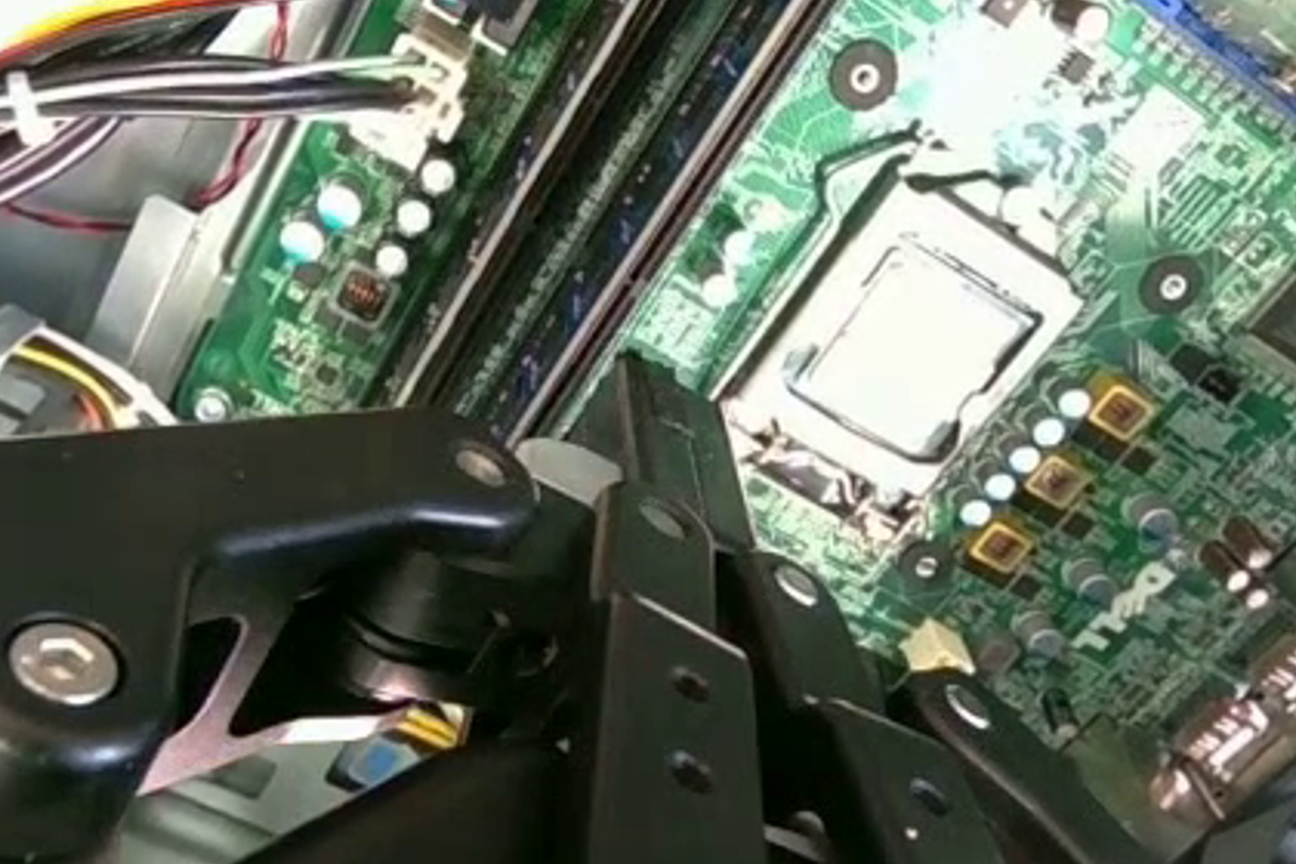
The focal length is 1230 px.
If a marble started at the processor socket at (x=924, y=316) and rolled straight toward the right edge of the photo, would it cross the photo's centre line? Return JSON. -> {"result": "no"}
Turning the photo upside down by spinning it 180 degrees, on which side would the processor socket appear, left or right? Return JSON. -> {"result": "left"}
